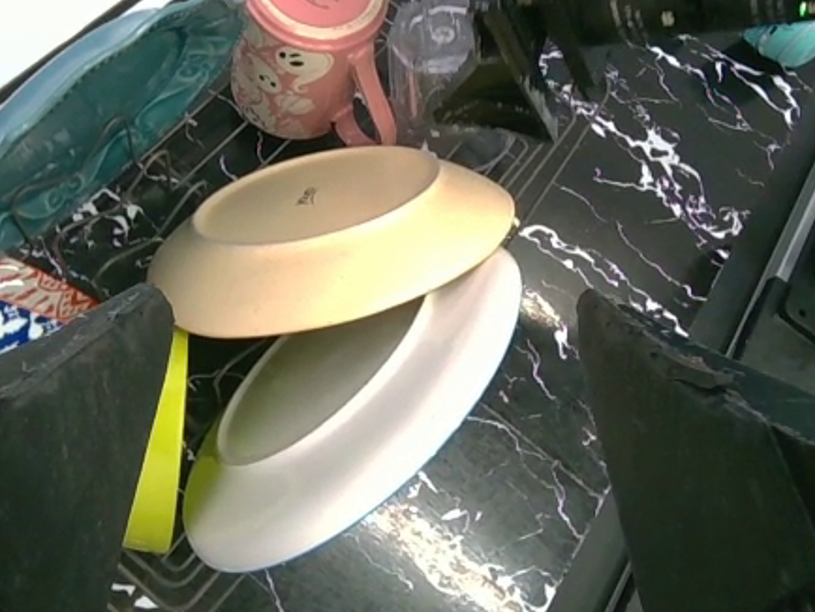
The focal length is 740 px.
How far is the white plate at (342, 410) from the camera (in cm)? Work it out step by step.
Physical span ≈ 18.8 cm
Edge pixels: (198, 555), (503, 249)
Span in the image = √((503 − 198)² + (555 − 249)²) = 432 px
Distance from the camera = focal length × physical span ÷ span in the image = 740 × 18.8 ÷ 432 = 32.2 cm
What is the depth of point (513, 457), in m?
0.474
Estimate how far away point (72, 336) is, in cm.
11.3
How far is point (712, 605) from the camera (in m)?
0.091
